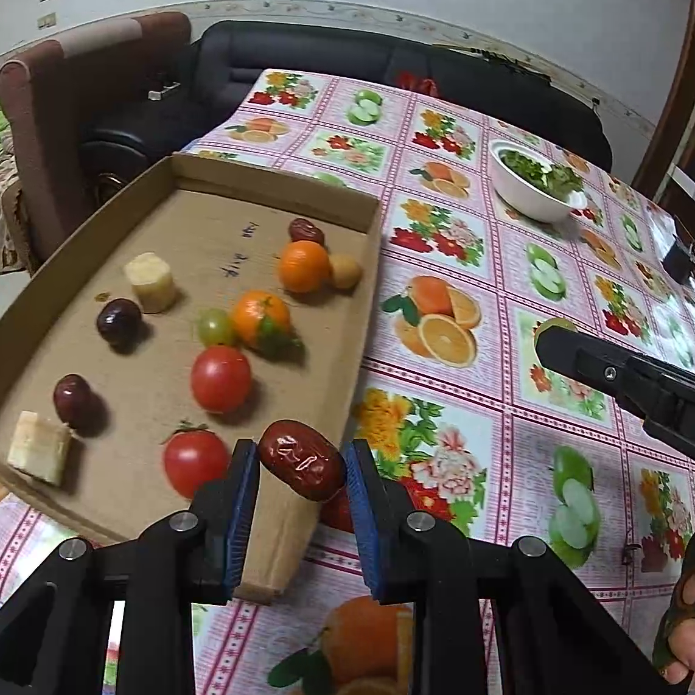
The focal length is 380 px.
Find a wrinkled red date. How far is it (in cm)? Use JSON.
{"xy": [300, 464], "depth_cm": 11.3}
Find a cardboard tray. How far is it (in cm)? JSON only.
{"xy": [16, 344], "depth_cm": 19.2}
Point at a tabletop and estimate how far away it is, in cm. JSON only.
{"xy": [502, 393], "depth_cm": 23.6}
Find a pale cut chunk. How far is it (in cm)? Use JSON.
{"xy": [40, 448], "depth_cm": 14.9}
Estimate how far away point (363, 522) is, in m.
0.08
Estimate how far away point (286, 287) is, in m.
0.25
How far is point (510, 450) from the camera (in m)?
0.21
